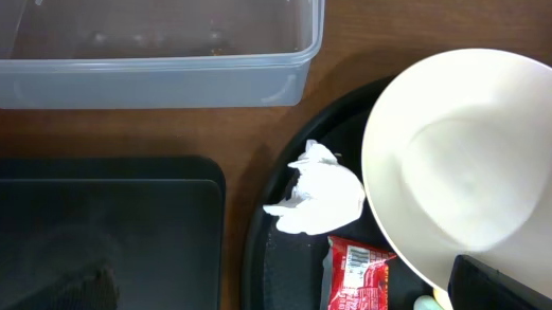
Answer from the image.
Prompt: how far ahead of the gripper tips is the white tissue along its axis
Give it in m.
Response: 0.144

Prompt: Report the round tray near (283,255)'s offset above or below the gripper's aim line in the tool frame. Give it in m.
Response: down: 0.125

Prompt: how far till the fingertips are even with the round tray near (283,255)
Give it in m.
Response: 0.145

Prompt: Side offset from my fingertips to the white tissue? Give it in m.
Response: right: 0.028

